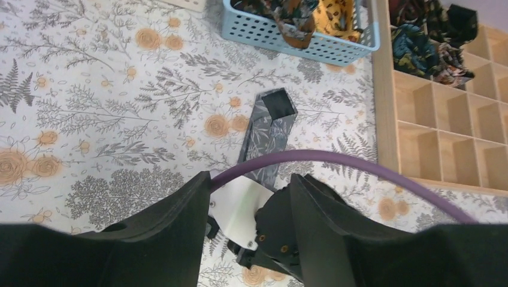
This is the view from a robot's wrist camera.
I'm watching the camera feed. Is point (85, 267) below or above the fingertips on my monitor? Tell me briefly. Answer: In the photo, point (85, 267) is below the fingertips.
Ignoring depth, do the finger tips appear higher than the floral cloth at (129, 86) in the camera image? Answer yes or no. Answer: No.
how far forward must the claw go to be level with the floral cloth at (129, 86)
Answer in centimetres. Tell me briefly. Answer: Still 24.1 cm.
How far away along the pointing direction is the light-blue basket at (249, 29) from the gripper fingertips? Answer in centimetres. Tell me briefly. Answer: Around 34.5 cm to go.
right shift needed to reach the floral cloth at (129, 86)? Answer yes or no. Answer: no
